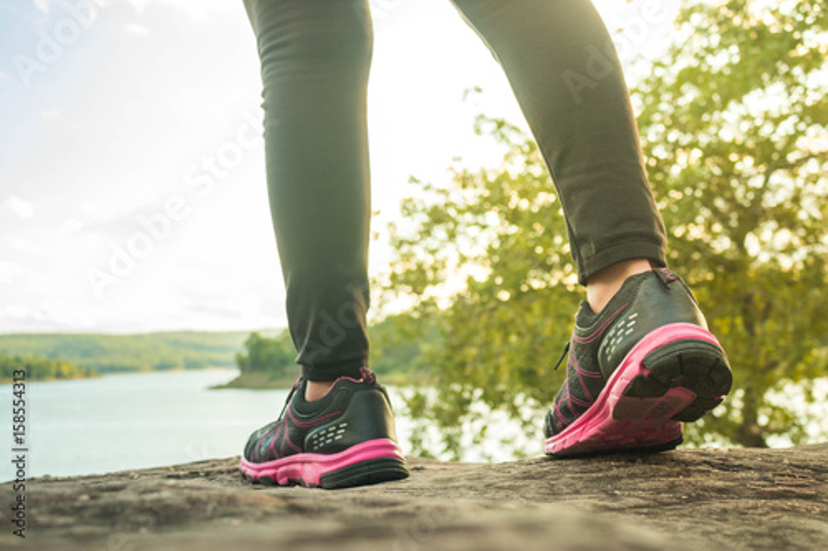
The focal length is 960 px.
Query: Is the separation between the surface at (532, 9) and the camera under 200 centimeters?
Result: Yep
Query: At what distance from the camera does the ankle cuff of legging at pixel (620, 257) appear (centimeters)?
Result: 93.3 centimeters
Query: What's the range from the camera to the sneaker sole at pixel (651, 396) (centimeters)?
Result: 90.1 centimeters
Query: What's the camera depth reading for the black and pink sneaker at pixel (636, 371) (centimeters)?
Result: 88.3 centimeters
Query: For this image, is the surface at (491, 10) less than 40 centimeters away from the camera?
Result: Nope
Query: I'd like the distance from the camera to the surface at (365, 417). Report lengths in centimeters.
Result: 101.8 centimeters
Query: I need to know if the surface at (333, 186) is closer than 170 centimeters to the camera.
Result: Yep
